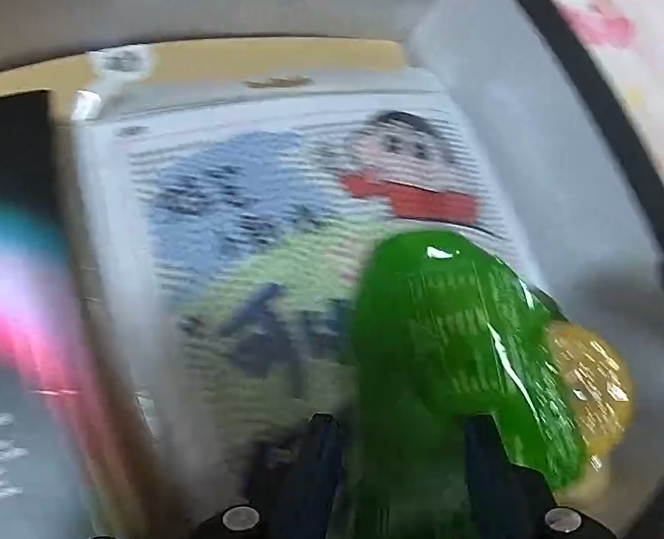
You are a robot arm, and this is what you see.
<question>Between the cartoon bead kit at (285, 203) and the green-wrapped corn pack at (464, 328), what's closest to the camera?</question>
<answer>The green-wrapped corn pack is closer to the camera.</answer>
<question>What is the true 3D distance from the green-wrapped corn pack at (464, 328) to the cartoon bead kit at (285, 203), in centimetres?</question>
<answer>I get 7.2 cm.</answer>
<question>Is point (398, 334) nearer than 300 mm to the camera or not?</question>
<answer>Yes.</answer>
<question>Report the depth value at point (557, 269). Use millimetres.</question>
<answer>Somewhere near 200 mm.</answer>
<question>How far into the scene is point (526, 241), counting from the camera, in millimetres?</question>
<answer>It's about 204 mm away.</answer>
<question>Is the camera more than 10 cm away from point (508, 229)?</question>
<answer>Yes.</answer>
